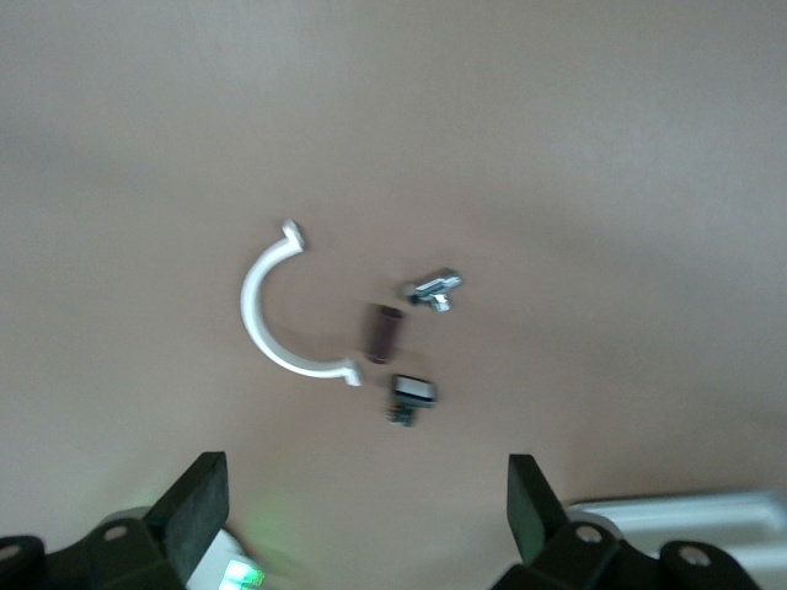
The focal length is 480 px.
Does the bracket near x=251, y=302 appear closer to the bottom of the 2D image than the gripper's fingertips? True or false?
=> false
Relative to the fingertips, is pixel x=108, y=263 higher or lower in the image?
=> higher
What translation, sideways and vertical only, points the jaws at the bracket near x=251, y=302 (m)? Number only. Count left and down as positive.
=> [+0.150, -0.028]
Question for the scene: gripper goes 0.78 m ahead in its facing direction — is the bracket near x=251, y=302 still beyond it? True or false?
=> false
